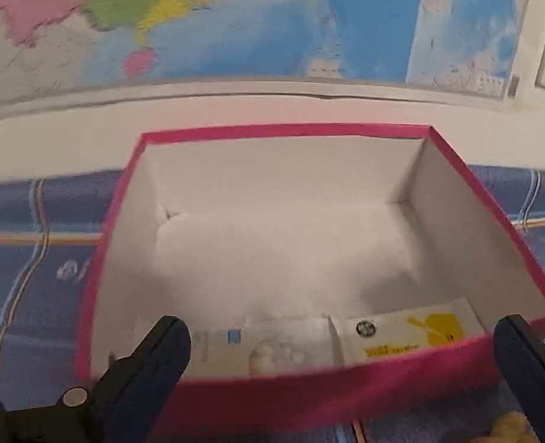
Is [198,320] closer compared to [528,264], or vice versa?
[528,264]

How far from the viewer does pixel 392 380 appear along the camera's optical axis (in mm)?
180

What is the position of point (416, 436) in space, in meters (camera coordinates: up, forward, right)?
(-0.153, 0.211, 0.093)

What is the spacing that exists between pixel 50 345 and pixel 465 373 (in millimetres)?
319

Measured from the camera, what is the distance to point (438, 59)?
12.26 inches

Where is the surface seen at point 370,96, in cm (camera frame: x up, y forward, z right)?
(12.3, 33.6, 9.4)

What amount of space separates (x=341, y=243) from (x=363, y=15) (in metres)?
0.22

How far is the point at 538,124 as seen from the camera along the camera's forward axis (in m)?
0.35

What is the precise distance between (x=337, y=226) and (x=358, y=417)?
0.649ft

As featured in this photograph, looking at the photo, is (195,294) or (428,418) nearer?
(428,418)

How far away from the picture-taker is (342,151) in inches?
13.44

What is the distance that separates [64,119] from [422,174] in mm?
377

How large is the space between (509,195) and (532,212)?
2.04 inches

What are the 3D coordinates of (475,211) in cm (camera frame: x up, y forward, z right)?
(0.7, 26.9, 16.6)

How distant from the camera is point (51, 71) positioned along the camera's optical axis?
29.3 centimetres

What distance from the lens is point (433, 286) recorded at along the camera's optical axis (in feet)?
1.01

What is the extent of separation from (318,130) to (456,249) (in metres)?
0.17

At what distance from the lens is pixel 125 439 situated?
6.8 centimetres

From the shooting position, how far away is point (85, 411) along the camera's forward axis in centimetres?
6.4

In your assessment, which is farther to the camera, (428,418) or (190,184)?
(190,184)

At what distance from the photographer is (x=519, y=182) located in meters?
0.39
